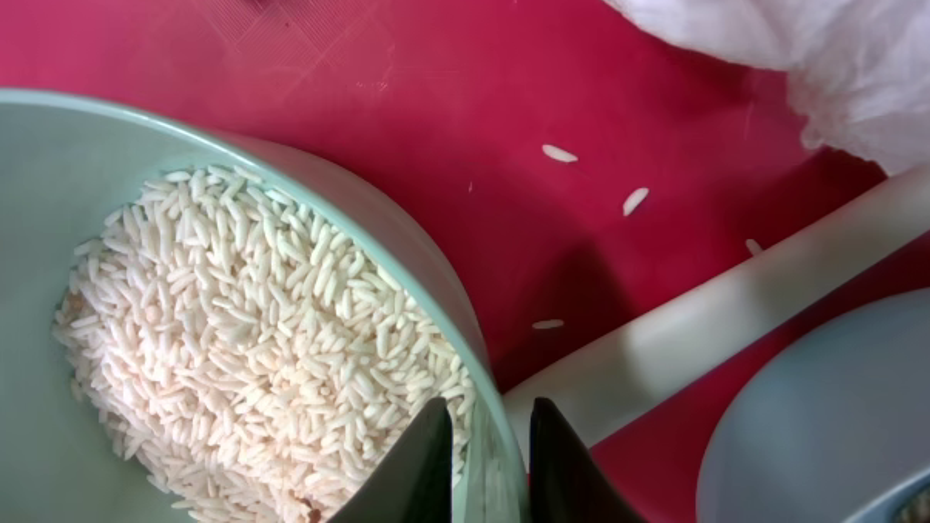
Operator: What's the forward offset of the pale green bowl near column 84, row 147 from the fingertips along the tool axis?
Robot: about 1.0 cm
Operator: to point at the pale green bowl how must the gripper move in left right and up down
Robot: 6.7 cm left, then 5.1 cm up
